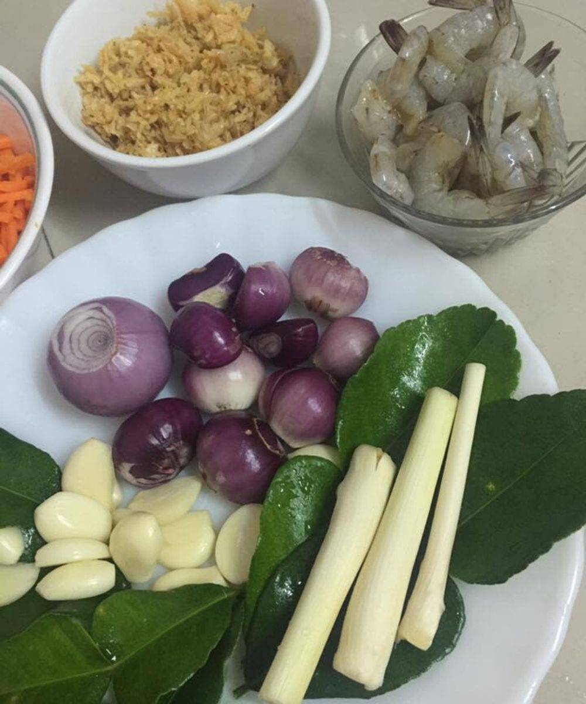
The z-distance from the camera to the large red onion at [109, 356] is 44 cm.
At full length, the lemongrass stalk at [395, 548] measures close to 11 cm.
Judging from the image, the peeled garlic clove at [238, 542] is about 3 cm long.
